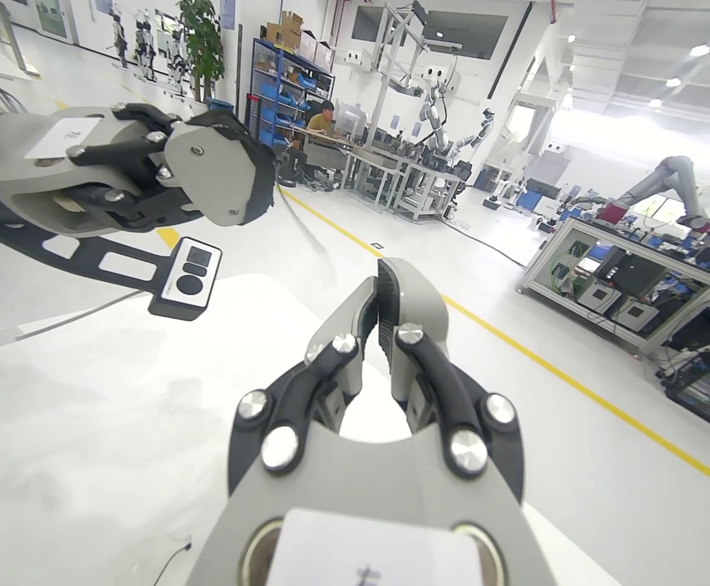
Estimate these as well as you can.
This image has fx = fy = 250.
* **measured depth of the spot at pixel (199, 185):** 13.0 cm.
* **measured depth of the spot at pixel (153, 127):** 13.8 cm.
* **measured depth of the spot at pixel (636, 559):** 96.4 cm.
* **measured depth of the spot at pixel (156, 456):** 26.7 cm.
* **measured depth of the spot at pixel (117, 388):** 30.7 cm.
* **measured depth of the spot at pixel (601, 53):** 437.0 cm.
